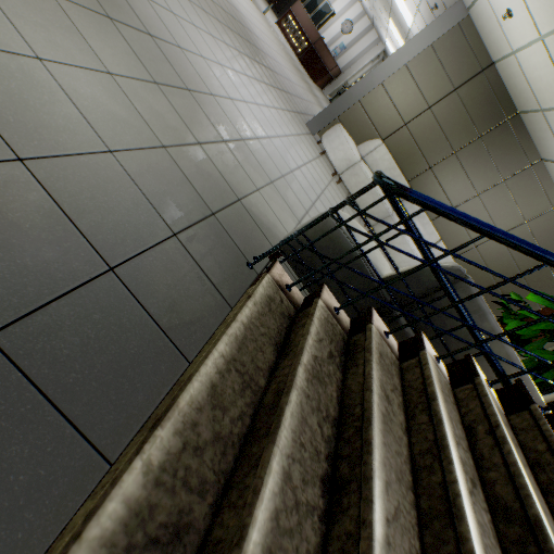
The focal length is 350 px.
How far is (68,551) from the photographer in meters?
0.69

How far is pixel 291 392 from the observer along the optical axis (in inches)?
51.6

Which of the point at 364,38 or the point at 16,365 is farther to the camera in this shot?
the point at 364,38

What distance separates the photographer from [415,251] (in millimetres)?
7110

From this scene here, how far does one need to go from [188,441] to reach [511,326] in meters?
6.41

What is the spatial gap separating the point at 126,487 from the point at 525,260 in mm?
8749

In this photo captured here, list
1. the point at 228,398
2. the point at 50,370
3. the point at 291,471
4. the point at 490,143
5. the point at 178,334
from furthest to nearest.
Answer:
the point at 490,143 > the point at 178,334 > the point at 228,398 > the point at 291,471 > the point at 50,370

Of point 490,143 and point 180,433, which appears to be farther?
point 490,143

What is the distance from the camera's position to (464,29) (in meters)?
6.30

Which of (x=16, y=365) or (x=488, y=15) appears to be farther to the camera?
(x=488, y=15)

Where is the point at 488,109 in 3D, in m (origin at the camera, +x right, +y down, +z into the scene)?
(3.96, -3.14, 6.65)

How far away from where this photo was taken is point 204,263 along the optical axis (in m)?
1.90

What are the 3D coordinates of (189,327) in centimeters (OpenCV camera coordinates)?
(-40, 23, 156)

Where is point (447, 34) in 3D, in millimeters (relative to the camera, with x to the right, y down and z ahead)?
(3044, -4351, 6379)

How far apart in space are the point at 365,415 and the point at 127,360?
937mm

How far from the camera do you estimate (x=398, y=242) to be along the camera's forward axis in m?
7.10

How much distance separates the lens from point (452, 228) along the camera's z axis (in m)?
7.58

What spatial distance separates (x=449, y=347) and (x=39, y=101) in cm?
277

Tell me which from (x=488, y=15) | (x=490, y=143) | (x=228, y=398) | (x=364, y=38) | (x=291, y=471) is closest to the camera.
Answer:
(x=291, y=471)

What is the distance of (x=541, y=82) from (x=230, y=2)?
19.6 ft

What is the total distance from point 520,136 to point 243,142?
603 centimetres

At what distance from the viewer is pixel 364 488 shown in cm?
110

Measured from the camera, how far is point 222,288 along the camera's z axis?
75.5 inches
